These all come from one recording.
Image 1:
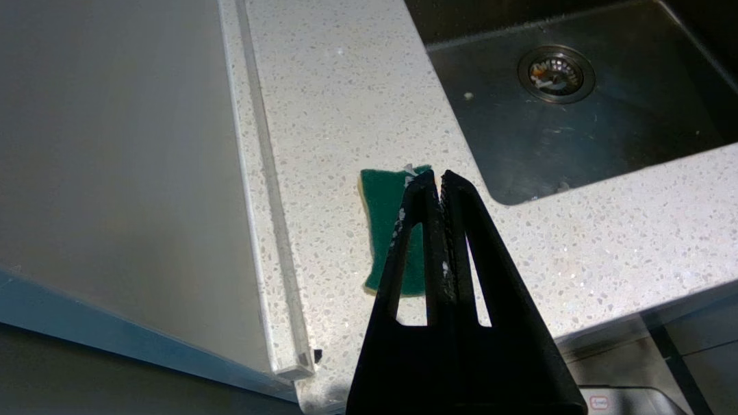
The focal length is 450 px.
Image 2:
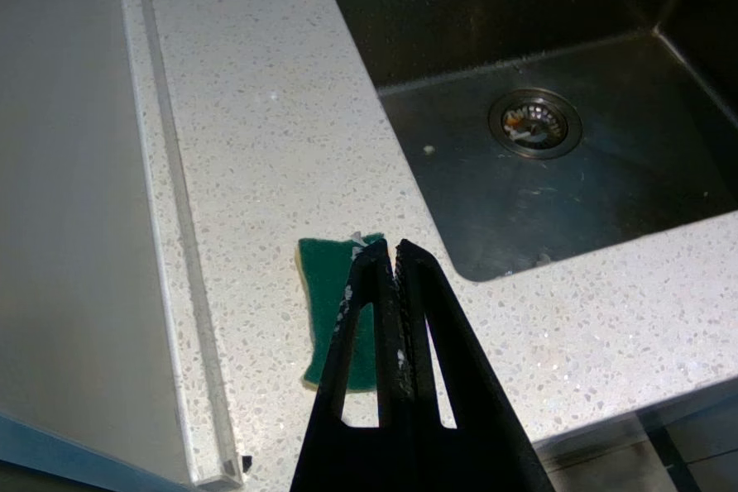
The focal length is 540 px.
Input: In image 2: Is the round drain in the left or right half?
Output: Right
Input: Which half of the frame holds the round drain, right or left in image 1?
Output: Right
